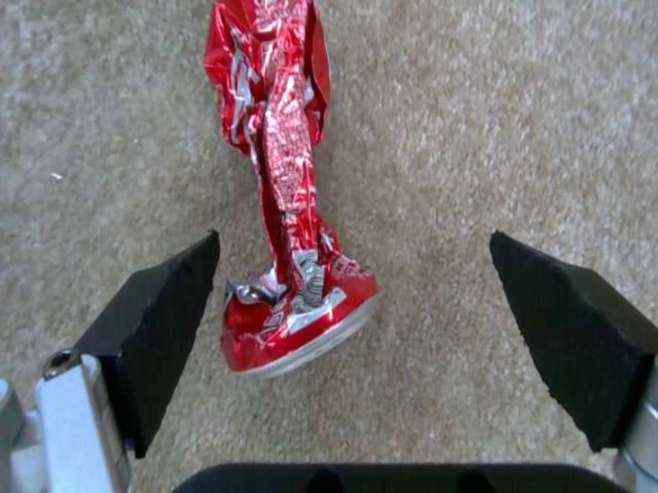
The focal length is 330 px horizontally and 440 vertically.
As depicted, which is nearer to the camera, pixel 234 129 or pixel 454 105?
pixel 234 129

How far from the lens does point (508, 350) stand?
0.165m

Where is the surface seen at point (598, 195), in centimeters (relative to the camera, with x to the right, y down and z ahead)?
(14.3, -2.1, 17.4)

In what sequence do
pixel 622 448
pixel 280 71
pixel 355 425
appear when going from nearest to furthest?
pixel 622 448 → pixel 280 71 → pixel 355 425

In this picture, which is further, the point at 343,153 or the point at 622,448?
the point at 343,153

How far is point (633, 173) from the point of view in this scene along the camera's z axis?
0.176m

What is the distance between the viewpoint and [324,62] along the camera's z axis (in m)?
0.142

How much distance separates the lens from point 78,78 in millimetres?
163

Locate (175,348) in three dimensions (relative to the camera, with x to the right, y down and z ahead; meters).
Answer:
(-0.043, 0.021, 0.092)

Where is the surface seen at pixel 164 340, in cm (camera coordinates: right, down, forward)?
(-4.3, 1.8, 8.6)

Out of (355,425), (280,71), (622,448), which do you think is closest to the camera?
(622,448)

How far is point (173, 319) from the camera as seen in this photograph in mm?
92

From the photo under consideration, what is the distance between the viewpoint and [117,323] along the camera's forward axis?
0.249ft

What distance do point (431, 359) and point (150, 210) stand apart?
0.147m

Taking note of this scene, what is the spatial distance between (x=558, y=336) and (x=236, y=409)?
0.135 meters

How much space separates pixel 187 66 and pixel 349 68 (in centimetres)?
8.3

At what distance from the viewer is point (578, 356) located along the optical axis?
82 mm

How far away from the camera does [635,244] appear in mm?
171

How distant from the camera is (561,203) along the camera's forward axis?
174mm

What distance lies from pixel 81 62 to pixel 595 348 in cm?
22.1

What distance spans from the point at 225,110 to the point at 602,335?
0.440 feet

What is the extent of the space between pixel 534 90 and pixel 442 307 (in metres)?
0.104

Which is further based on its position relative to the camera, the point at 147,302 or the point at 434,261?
the point at 434,261
